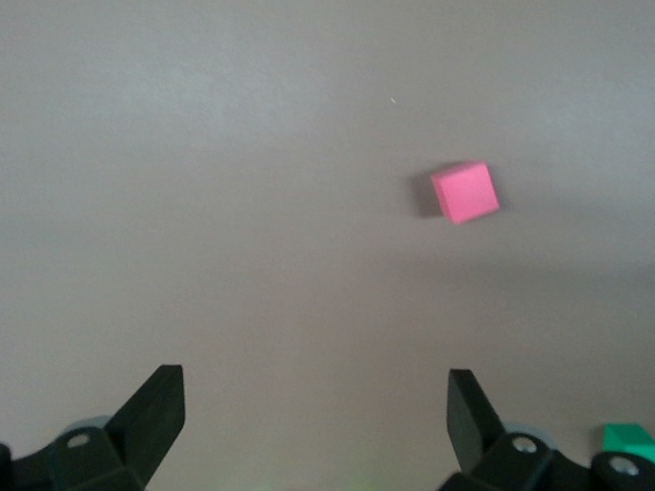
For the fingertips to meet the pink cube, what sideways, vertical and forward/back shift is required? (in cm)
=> right 15.7; up 6.9; forward 39.3
